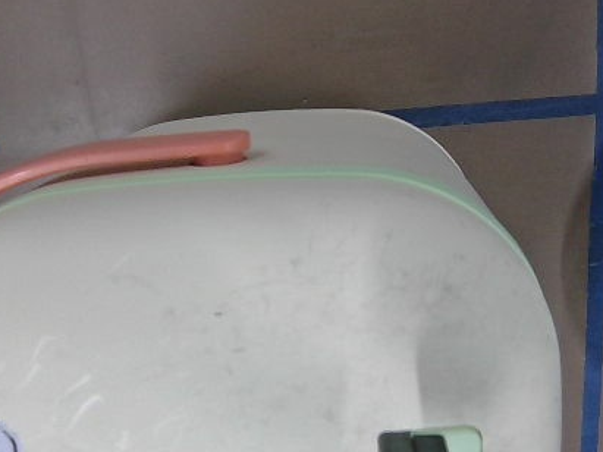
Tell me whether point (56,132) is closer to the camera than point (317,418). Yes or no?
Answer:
No.
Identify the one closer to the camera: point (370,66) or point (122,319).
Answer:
Point (122,319).
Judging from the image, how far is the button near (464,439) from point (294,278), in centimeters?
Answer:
About 6.2 cm.
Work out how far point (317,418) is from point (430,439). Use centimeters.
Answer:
About 3.6 cm.
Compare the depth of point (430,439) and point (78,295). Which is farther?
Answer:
Point (78,295).
